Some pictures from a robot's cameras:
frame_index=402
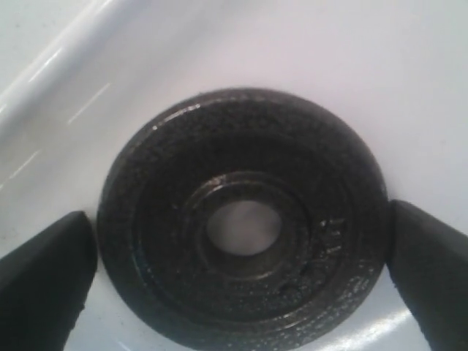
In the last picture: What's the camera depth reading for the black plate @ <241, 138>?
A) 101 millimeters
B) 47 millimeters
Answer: A) 101 millimeters
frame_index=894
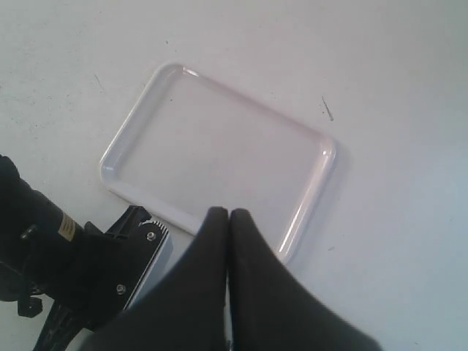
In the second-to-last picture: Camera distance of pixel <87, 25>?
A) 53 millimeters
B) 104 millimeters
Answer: B) 104 millimeters
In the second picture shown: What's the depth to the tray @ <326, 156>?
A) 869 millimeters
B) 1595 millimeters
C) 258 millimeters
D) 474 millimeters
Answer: D) 474 millimeters
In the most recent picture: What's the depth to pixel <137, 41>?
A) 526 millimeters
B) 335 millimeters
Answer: A) 526 millimeters
